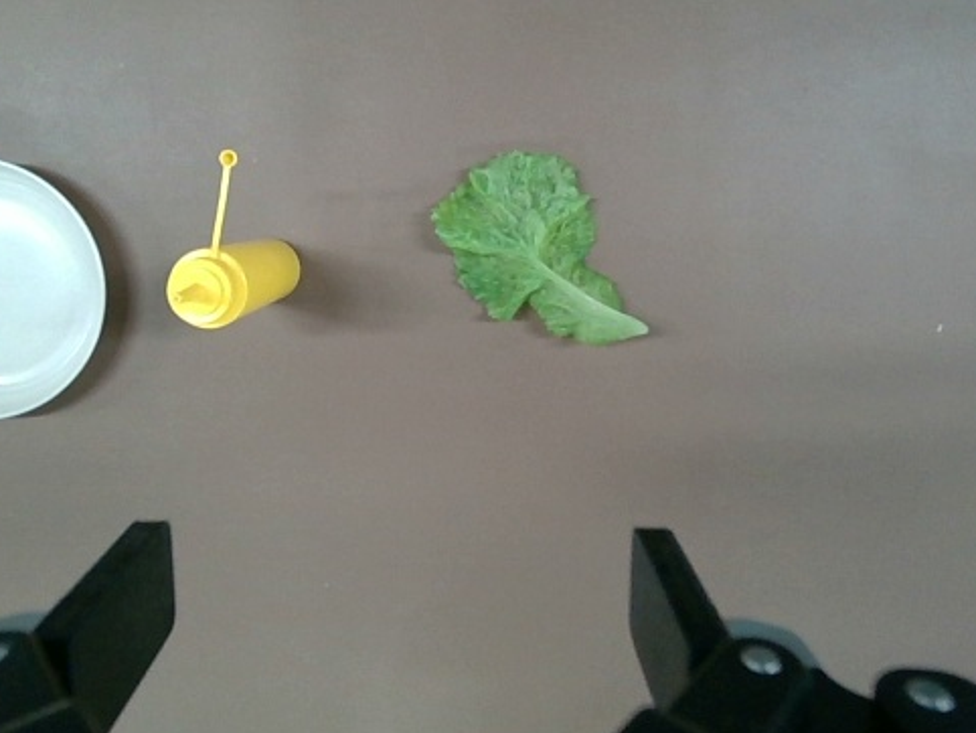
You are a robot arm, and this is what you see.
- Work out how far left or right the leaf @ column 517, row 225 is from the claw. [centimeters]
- right by 5.6 centimeters
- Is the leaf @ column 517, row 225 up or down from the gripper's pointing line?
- up
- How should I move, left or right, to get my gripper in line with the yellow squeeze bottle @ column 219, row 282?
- left
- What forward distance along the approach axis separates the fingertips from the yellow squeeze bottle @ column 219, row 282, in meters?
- approximately 0.290 meters
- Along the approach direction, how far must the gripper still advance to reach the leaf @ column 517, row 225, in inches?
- approximately 16.4 inches
